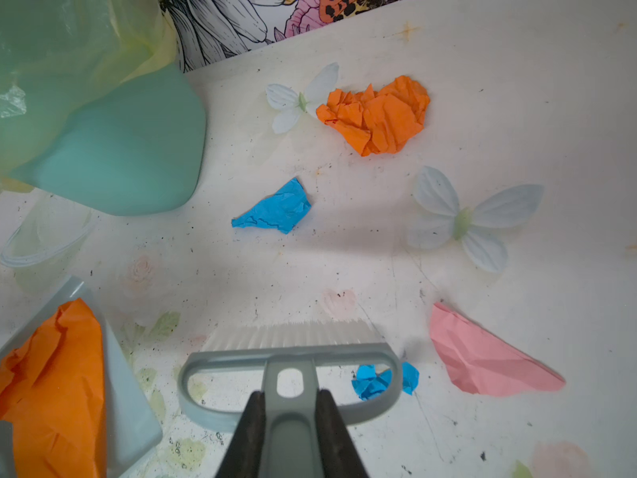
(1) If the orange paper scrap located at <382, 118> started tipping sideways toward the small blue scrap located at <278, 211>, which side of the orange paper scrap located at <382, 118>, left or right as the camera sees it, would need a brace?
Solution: left
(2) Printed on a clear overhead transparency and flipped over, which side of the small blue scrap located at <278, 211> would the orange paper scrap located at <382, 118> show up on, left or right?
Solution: left
